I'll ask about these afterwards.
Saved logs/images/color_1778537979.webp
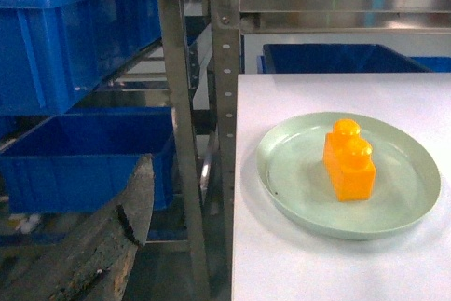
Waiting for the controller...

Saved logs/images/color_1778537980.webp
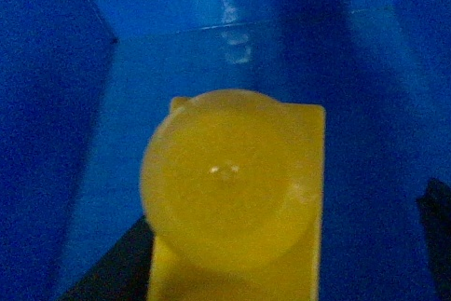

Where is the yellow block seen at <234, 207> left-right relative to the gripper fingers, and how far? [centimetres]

Left 1.5 centimetres.

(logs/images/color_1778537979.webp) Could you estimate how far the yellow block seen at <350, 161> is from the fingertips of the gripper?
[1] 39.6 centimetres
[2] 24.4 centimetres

[2] 24.4 centimetres

